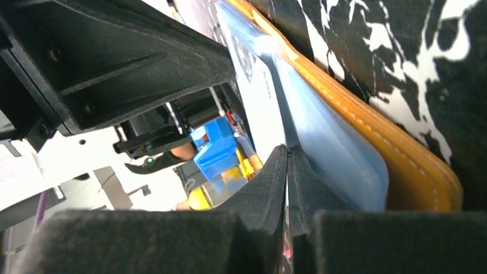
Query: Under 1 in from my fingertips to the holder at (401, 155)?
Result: no
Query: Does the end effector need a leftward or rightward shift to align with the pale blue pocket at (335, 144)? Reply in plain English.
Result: The pale blue pocket at (335, 144) lies to the gripper's right.
